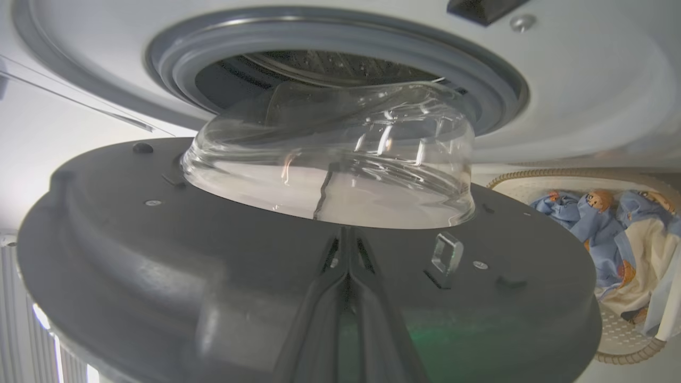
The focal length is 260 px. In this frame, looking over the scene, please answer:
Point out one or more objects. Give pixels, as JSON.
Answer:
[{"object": "glass bowl", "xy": [330, 159]}, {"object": "blue-grey gasket", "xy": [176, 59]}]

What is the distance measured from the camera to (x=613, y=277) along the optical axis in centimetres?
34.7

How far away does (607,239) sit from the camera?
0.37 metres

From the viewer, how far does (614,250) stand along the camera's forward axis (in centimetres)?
35.4

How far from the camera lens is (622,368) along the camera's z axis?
1.184ft

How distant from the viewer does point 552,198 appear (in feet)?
1.38
